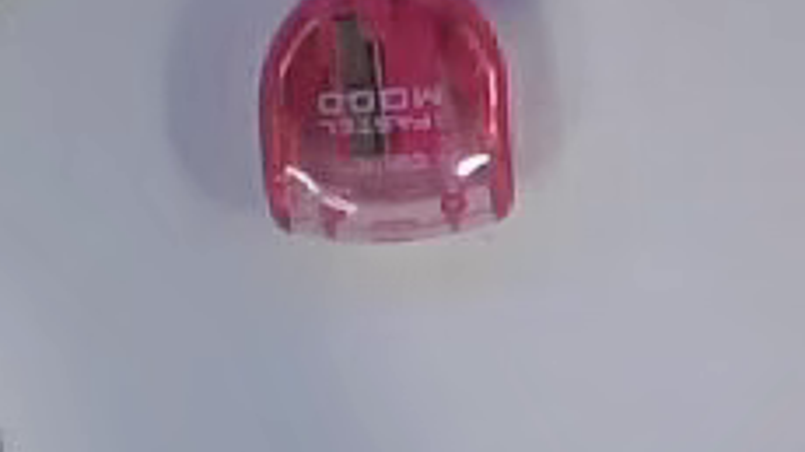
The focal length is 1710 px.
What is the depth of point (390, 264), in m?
0.27
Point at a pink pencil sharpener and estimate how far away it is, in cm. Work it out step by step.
Pixel: (383, 106)
Opposite edges: (260, 101), (509, 101)
Size in pixels = 509 - 260 = 249 px
Real size ≈ 3.6 cm
Depth = focal length * real size / size in pixels = 1710 * 3.6 / 249 = 24.7 cm
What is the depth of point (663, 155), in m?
0.26
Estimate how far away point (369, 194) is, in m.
0.25
